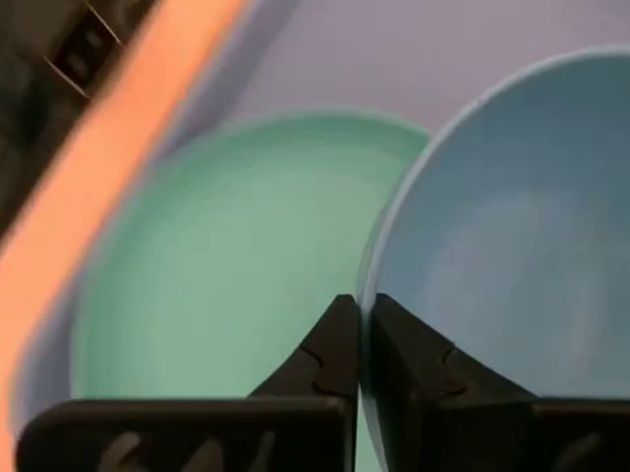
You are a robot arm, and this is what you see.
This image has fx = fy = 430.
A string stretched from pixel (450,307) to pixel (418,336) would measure 6.0 cm.
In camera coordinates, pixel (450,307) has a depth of 13.4 cm.
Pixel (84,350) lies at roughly 21.8 cm from the camera.
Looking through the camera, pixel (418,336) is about 7.9 cm away.
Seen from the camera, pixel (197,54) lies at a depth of 29.5 cm.
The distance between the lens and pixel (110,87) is 28.3 cm.
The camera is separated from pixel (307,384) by 6.1 cm.
